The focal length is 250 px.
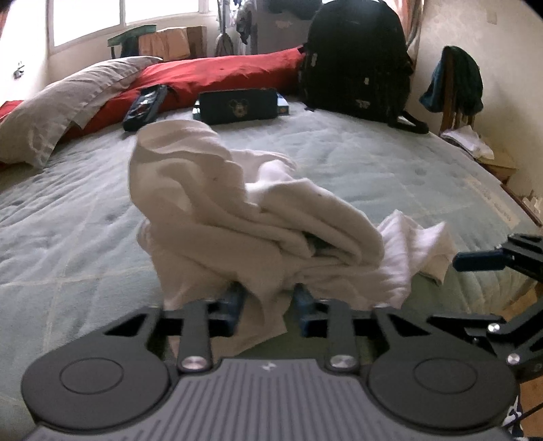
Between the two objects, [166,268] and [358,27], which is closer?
[166,268]

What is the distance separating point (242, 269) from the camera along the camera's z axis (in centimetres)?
15.7

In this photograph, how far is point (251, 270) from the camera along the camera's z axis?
0.517 feet

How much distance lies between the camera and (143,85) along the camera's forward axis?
0.738 meters

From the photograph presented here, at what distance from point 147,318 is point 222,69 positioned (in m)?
0.948

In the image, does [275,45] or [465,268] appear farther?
[275,45]

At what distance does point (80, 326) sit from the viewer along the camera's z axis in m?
0.172

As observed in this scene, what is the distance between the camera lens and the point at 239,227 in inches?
6.54

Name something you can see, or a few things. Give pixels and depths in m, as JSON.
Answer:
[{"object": "bed", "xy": [85, 210], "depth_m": 0.305}, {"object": "white garment", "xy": [244, 217], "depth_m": 0.165}]

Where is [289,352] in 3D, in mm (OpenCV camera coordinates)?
(16, 95, 175)

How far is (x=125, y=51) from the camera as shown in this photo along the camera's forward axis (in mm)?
1268

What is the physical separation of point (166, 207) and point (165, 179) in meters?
0.020

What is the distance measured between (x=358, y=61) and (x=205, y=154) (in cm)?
68.4

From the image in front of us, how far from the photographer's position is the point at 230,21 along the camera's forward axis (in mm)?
1450

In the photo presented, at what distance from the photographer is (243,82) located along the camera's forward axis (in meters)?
0.742

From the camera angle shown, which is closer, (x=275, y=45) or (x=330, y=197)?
(x=330, y=197)

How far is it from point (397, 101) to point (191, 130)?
722mm

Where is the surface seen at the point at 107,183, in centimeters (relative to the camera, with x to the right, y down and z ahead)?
(-27.8, -7.7, 36.7)
